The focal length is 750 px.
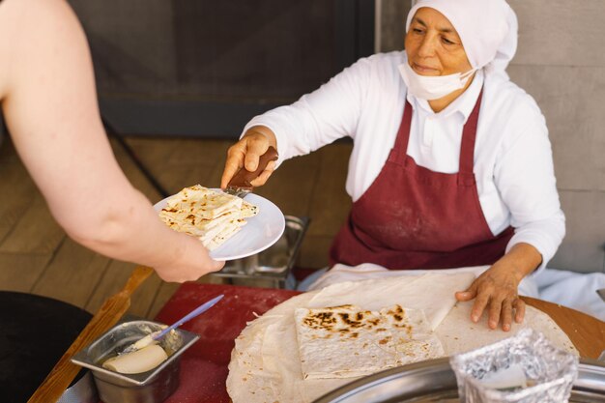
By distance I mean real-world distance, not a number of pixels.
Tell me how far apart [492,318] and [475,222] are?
22.3 inches

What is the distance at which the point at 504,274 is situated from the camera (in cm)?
197

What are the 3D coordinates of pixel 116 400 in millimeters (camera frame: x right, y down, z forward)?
(-384, 411, 1552)

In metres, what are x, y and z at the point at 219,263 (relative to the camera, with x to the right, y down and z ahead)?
(-0.17, 0.13, 1.53)

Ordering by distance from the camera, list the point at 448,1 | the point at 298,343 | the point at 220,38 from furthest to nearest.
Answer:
the point at 220,38 > the point at 448,1 > the point at 298,343

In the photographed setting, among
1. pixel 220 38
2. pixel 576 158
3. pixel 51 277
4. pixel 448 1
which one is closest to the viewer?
pixel 448 1

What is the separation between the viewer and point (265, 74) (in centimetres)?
468

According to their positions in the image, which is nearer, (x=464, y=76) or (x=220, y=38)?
(x=464, y=76)

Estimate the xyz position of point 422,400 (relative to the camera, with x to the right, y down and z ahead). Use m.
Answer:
(0.17, 0.29, 1.09)

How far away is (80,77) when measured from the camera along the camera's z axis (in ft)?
3.59

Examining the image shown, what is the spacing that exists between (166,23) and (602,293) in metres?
3.14

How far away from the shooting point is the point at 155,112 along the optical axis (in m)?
4.82

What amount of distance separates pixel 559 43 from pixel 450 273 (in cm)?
102

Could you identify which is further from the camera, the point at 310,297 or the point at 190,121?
the point at 190,121

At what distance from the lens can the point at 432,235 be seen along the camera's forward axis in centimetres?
236

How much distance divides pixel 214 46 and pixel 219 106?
0.37m

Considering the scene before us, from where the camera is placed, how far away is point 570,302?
2.49m

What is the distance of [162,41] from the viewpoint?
15.2 feet

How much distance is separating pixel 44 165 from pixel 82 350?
1.93 ft

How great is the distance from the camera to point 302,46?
15.0 ft

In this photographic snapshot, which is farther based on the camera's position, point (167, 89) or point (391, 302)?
point (167, 89)

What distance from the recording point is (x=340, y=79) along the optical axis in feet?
8.01

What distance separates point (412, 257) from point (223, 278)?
2.69 feet
